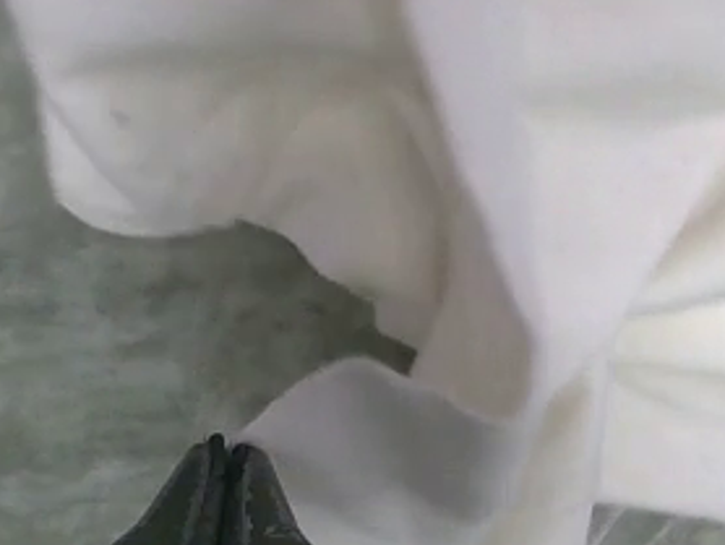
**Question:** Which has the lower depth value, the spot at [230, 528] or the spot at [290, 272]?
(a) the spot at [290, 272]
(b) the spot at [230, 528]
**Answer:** b

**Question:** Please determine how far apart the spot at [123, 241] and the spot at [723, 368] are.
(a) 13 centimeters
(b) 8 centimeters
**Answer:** a

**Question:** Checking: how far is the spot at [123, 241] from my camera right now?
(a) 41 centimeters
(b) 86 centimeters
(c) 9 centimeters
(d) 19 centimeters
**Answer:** d

